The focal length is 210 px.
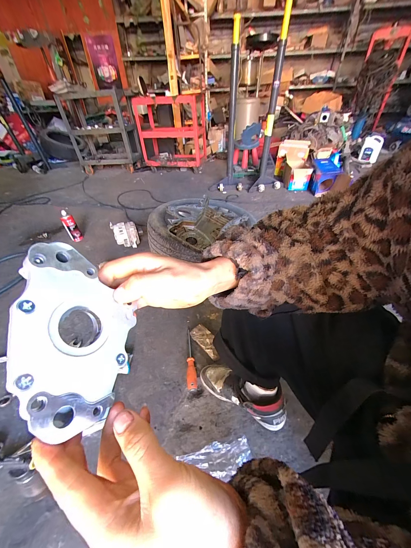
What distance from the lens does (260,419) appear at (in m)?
0.597

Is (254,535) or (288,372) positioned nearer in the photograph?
(254,535)

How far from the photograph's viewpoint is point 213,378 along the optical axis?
0.688 meters

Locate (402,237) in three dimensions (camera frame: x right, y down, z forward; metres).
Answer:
(0.213, -0.040, 0.230)

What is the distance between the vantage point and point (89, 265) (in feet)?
0.698

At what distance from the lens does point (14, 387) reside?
5.83 inches

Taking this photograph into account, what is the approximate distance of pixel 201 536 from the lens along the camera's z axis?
12.5cm

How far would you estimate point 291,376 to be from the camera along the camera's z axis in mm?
460

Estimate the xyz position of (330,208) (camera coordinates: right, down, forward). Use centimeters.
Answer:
(17.5, -9.2, 29.9)

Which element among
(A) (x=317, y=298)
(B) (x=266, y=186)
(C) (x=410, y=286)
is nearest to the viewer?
(C) (x=410, y=286)

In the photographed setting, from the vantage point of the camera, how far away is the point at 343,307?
1.107 ft

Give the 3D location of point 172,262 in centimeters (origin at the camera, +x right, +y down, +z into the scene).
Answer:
(-3.8, -1.3, 24.4)

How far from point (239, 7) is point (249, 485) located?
2.656m

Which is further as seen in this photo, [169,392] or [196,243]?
[196,243]

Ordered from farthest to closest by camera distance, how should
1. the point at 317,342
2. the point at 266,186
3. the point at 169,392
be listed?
the point at 266,186 → the point at 169,392 → the point at 317,342

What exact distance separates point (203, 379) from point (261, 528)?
612 millimetres

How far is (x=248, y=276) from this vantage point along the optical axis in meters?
0.278

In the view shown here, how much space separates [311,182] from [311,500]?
2438mm

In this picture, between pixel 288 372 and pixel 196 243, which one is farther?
pixel 196 243

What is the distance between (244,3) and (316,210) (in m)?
2.438

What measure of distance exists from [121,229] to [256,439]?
1150 mm

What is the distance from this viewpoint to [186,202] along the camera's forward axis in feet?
4.501

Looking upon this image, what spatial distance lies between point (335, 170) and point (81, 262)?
2.316 metres
